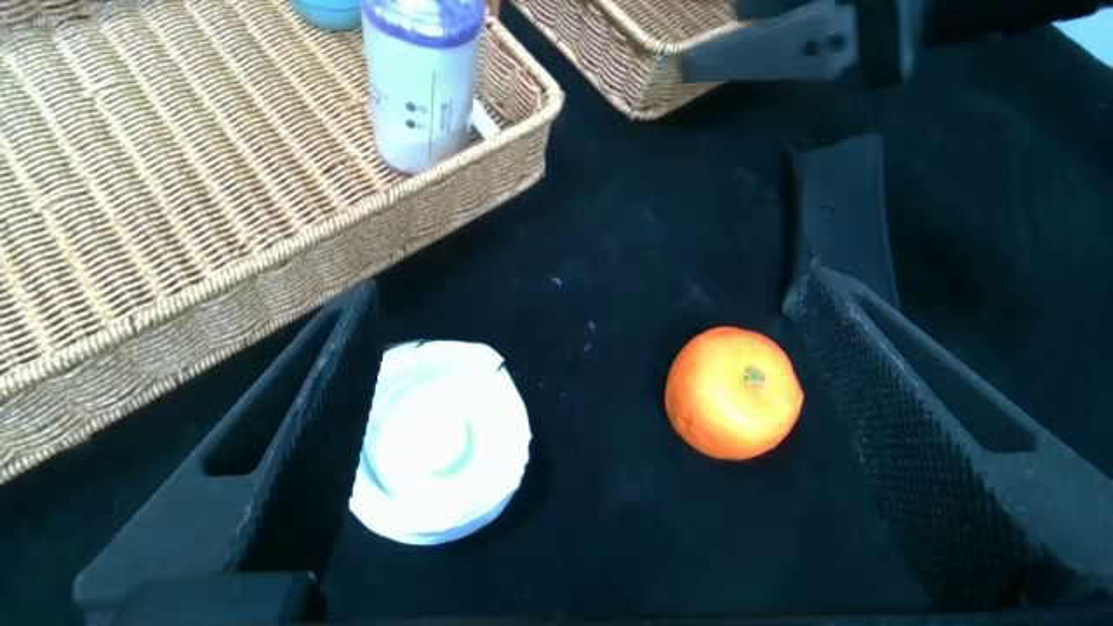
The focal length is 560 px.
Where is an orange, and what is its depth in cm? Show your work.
Location: (733, 388)
Edge pixels: (673, 364), (794, 424)
Size in the image = sqrt((794 - 673)**2 + (424 - 364)**2) = 135 px
Physical size ~ 7.2 cm
Distance from the camera = focal length * physical size / size in the image = 560 * 7.2 / 135 = 29.9 cm
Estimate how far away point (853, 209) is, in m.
0.40
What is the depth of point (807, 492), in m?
0.33
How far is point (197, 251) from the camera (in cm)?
32.9
